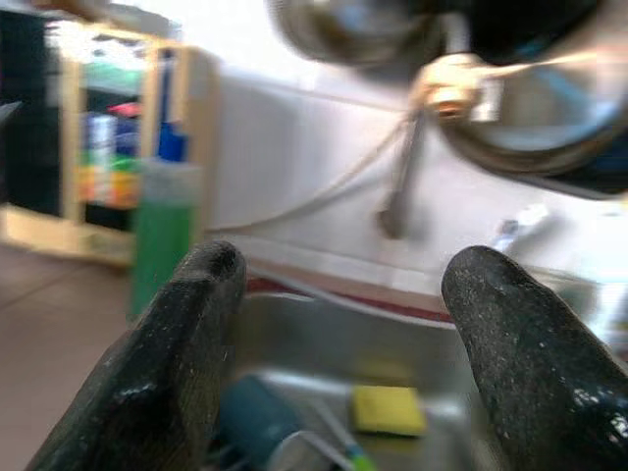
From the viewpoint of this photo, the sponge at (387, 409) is 55.4 cm away.
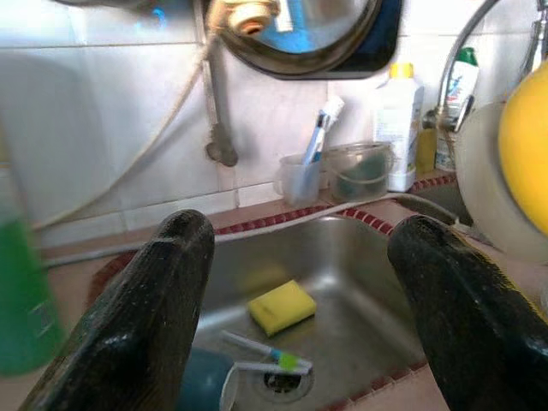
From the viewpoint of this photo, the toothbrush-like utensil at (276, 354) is 50.1 cm away.
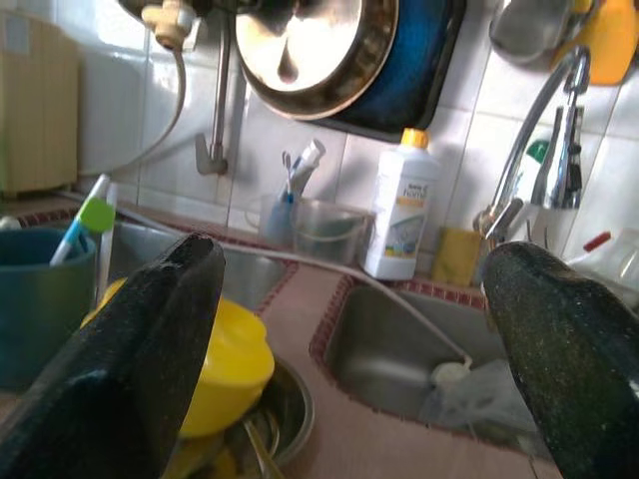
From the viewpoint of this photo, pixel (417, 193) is 59.2 cm away.
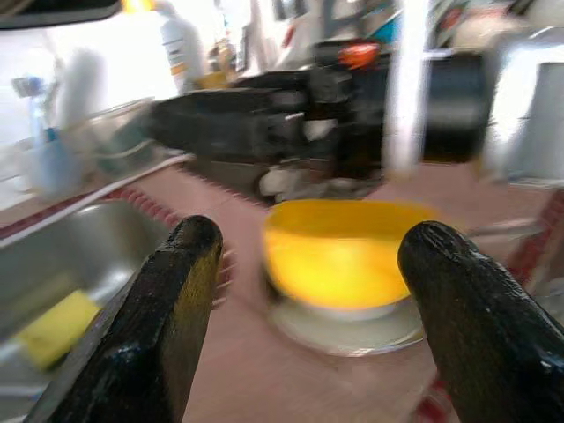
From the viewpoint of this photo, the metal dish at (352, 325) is 20.8 cm away.
